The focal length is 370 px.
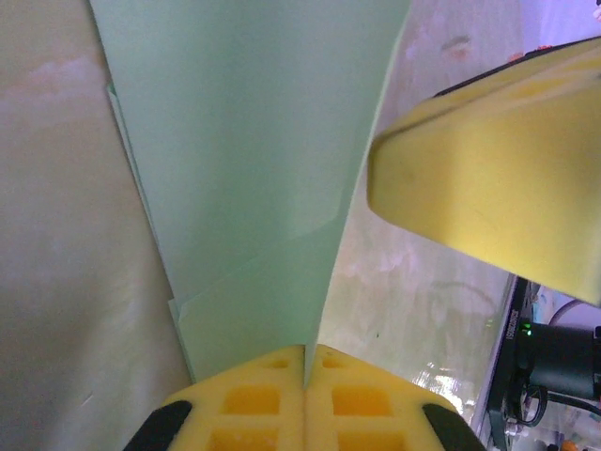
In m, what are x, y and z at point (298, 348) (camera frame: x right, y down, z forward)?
(-0.001, 0.029, 0.087)

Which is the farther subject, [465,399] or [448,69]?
[465,399]

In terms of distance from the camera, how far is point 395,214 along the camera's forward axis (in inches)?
2.71

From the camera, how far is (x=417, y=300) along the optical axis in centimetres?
18.0

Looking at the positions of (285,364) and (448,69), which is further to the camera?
(448,69)

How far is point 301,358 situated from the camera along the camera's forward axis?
81 millimetres

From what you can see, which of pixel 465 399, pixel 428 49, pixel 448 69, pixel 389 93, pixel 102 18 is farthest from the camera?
pixel 465 399

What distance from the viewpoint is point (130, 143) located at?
67 mm

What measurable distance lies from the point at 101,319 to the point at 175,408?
20 millimetres

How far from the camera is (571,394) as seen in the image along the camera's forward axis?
0.328 m

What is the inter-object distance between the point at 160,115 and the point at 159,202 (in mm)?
17

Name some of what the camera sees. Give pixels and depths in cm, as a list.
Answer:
- paper (254,151): 8.8 cm

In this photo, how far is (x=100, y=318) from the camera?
0.209 feet

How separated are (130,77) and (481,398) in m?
0.319

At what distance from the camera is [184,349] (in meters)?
0.077

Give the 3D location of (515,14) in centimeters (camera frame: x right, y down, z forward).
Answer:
(25.2, -24.7, 42.8)

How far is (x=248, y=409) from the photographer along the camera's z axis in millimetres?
71
